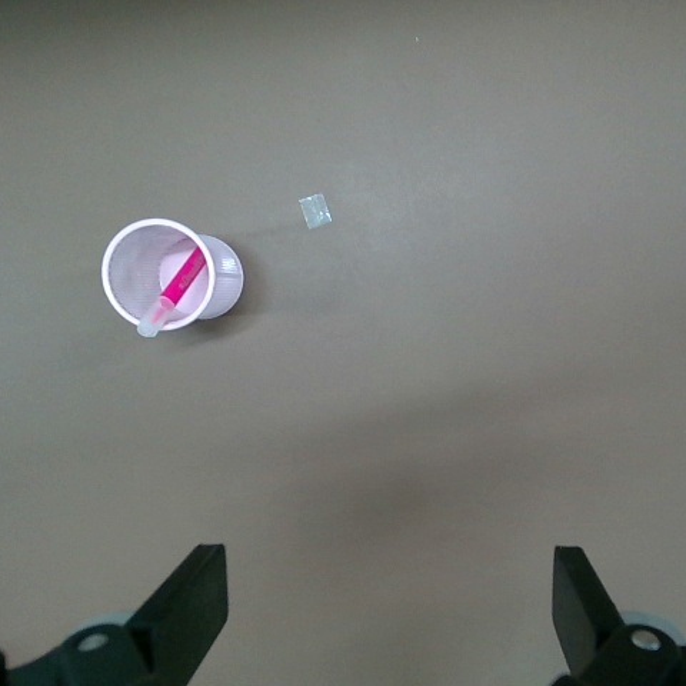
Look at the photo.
Is the gap between the fingertips and the small pale scrap at pixel (316, 213) smaller than 20 cm? Write 1 for yes and 0 for no. -> 0
Is the gap between the fingertips and the pink marker at pixel (155, 320) smaller than 70 cm? Write 1 for yes and 0 for no. -> 1
